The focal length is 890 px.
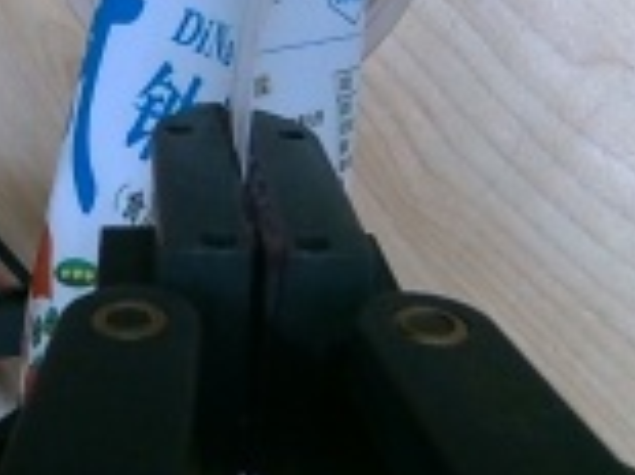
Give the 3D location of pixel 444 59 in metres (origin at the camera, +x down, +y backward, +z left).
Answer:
(-0.054, -0.277, -0.037)

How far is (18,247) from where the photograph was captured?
0.881 feet

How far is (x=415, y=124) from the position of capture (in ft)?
0.912

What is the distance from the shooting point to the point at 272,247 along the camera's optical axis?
0.085 meters

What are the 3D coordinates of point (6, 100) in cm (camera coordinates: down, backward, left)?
(-4.2, -26.3, 9.6)

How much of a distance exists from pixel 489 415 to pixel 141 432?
0.025m

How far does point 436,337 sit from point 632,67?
0.759 feet

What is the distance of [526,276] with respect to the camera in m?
0.286

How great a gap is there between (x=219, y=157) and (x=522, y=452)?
0.049 m

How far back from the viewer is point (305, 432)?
0.284 feet

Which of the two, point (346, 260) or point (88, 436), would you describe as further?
point (346, 260)

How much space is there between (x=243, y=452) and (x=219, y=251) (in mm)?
20

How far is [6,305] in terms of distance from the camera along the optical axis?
16.9 cm

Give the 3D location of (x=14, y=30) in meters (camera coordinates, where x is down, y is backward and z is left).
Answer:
(-0.064, -0.261, 0.094)

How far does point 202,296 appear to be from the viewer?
0.269 ft

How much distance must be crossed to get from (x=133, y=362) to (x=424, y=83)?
0.221 meters

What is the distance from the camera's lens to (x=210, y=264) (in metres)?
0.081

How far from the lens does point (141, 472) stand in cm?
5.7

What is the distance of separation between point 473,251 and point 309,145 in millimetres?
183
